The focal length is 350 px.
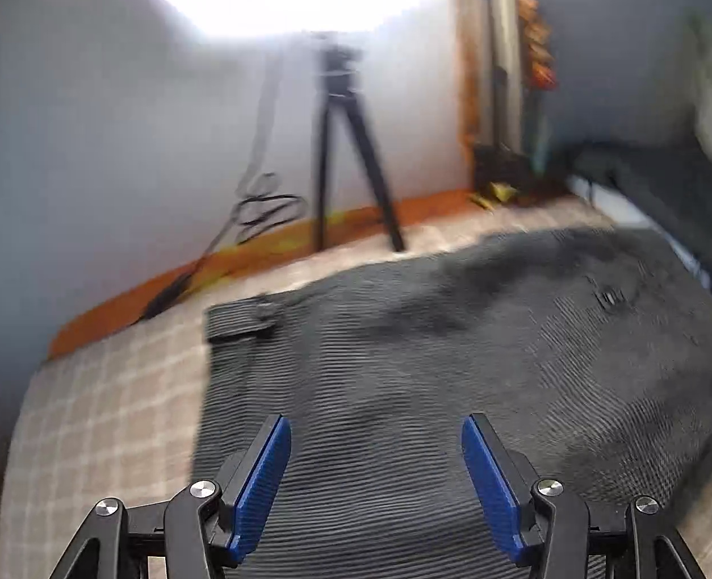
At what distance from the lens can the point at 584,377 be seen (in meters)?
0.18

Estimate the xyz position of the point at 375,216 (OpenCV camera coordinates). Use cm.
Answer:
(2.1, -8.2, 39.1)

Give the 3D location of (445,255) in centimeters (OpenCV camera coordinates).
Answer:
(6.6, -2.5, 25.2)

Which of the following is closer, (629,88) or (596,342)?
(596,342)

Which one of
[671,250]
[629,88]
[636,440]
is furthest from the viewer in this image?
[629,88]

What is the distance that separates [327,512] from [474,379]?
0.11m

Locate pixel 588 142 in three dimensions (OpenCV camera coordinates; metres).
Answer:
(0.334, -0.229, 0.400)

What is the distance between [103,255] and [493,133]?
1.587 feet

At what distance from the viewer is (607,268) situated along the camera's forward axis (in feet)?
0.79

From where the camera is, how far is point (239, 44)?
0.25m

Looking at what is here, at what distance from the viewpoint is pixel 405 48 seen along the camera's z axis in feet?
1.02

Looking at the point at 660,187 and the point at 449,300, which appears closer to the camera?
the point at 449,300

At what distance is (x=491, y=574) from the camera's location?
0.10 metres

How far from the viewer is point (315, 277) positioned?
1.063ft

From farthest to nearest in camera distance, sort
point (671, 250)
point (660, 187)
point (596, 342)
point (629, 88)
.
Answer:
point (629, 88), point (660, 187), point (671, 250), point (596, 342)

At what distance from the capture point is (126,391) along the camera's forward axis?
258mm

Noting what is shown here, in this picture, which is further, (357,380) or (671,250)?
(671,250)

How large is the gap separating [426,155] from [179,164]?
0.917ft

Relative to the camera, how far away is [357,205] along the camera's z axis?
37.3 cm

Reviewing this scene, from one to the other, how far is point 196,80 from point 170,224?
161 mm

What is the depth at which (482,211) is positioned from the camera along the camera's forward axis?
376mm

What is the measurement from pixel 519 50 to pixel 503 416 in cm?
35.9

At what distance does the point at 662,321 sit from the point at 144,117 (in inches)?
19.37
